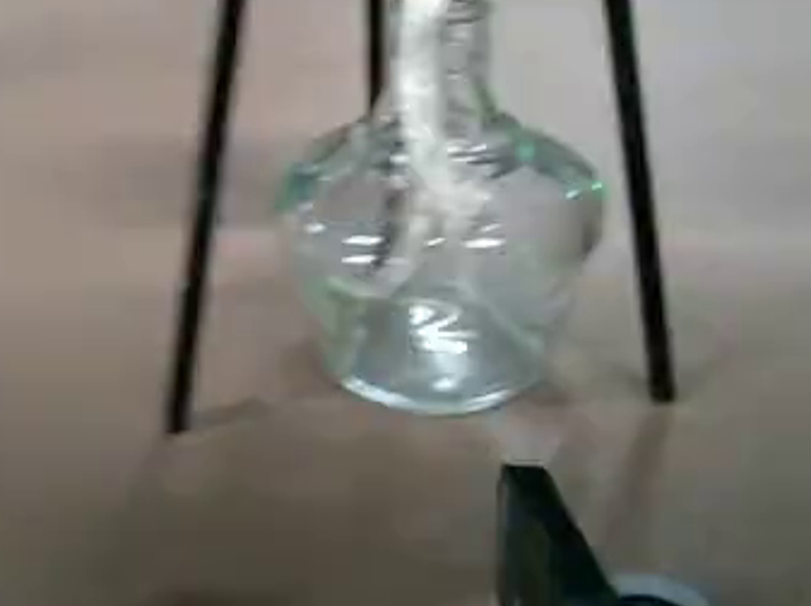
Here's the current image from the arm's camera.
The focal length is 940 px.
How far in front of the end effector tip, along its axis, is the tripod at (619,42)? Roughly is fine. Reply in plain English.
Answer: The fingertips would come level with the tripod at (619,42) after a forward move of 5 cm.
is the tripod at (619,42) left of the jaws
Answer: Nope
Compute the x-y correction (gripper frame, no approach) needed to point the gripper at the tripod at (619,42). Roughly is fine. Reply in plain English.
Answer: The sideways and vertical offset from the gripper's axis to the tripod at (619,42) is 8 cm right and 7 cm up.
